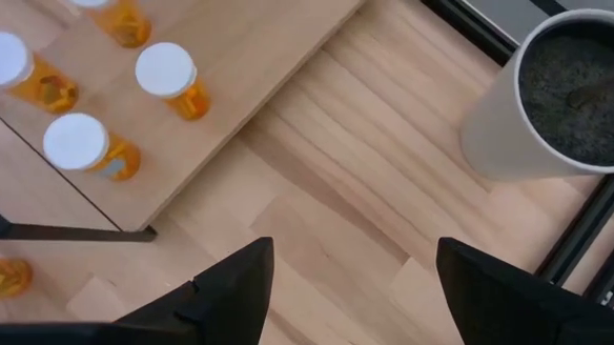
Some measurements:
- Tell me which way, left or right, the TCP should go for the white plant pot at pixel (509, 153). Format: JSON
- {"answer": "right"}
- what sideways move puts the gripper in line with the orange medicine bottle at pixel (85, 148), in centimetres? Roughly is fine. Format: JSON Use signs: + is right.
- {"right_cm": -20}
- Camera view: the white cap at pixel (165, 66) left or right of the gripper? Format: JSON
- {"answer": "left"}
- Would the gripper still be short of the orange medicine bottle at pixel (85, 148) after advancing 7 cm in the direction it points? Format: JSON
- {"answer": true}
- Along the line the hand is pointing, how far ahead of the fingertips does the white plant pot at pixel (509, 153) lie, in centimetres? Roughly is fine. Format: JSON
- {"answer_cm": 20}
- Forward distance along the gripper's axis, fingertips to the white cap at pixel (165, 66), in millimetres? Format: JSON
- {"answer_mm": 195}
